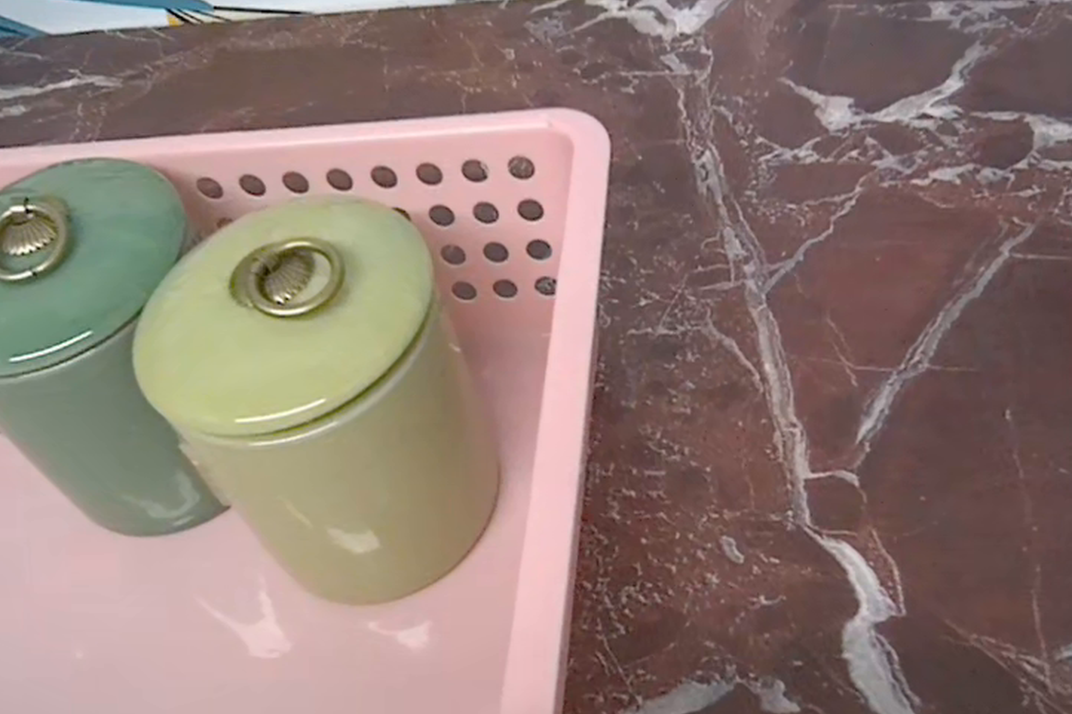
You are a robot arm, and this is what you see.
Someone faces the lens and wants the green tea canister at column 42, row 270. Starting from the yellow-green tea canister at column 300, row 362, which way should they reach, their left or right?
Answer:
right
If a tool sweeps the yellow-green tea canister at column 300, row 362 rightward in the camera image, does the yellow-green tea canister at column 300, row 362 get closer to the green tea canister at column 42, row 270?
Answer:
no
